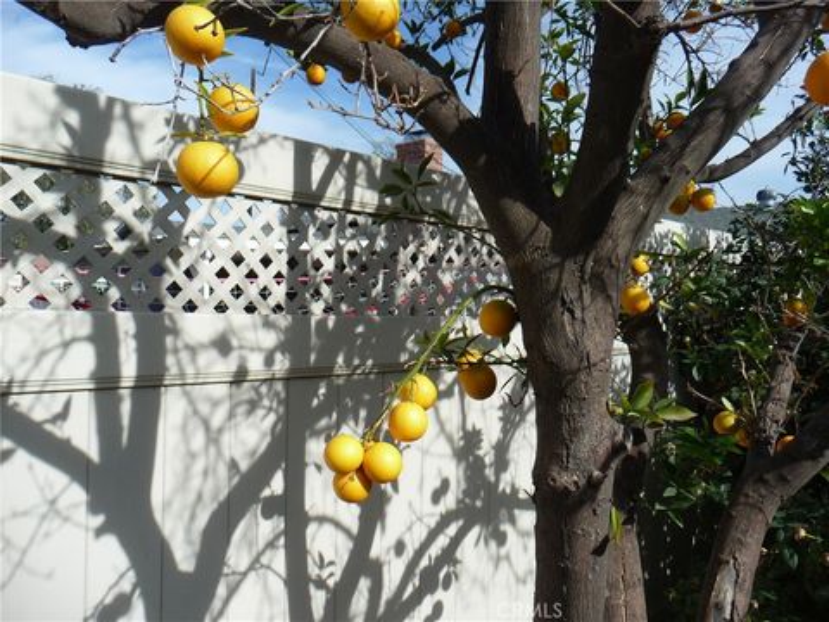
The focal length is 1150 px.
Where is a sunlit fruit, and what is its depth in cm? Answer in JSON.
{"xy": [208, 168], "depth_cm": 158.1}
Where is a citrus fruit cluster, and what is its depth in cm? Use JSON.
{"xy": [380, 453], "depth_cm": 183.6}
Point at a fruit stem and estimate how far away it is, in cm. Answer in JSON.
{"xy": [429, 353], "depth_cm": 190.4}
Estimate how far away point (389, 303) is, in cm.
254.5
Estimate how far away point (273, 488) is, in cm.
225.1
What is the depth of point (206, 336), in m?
2.112
